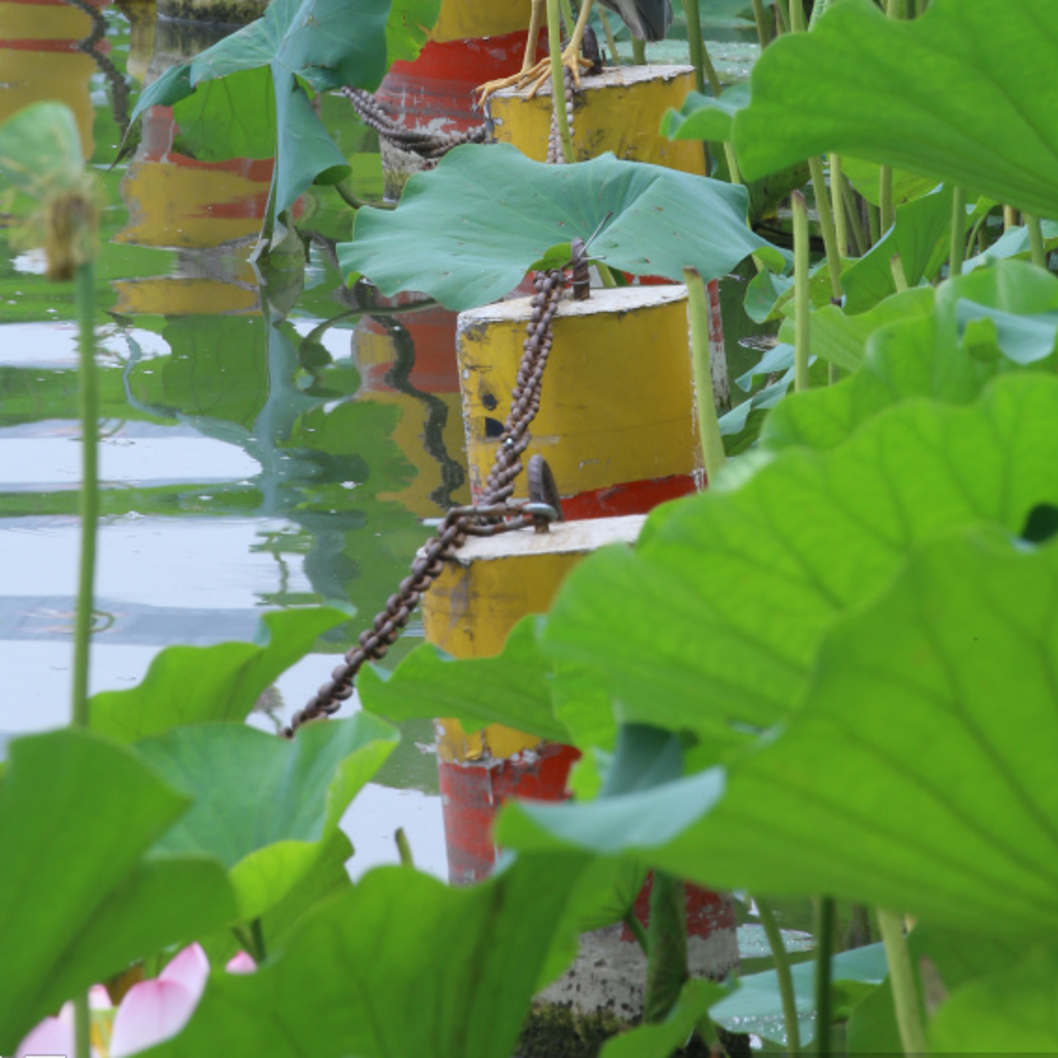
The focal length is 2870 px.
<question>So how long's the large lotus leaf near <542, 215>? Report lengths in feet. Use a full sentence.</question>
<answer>Judging from the image, the large lotus leaf near <542, 215> is about 1.4 feet long.</answer>
